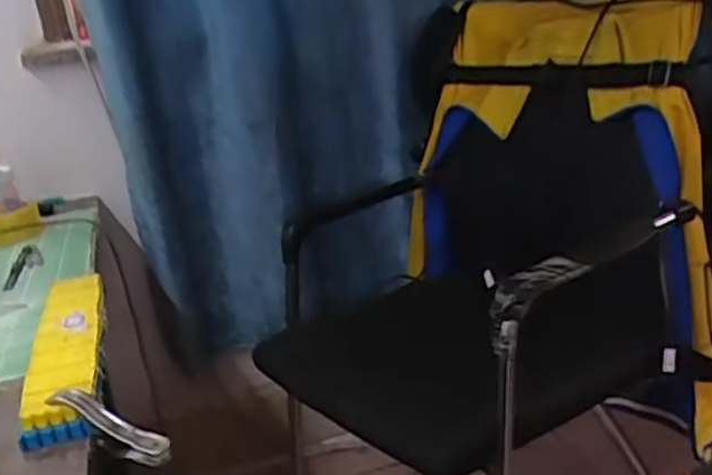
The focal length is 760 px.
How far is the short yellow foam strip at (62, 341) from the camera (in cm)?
77.6
